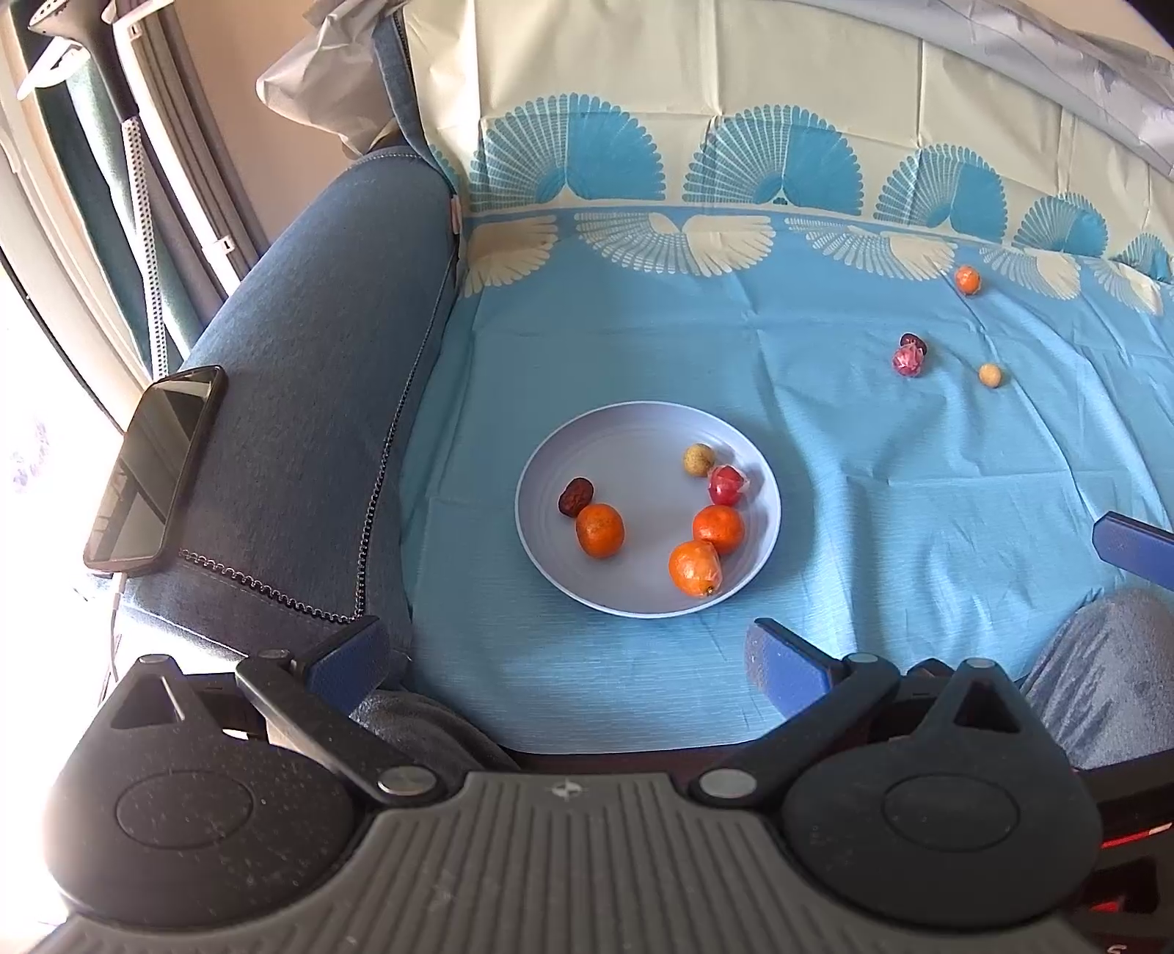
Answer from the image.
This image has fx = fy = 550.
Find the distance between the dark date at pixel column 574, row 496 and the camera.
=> about 0.416 meters
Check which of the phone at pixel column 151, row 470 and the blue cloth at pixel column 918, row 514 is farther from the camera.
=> the blue cloth
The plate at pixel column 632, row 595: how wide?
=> about 0.199 meters
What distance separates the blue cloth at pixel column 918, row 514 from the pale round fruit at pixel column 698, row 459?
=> about 0.196 meters
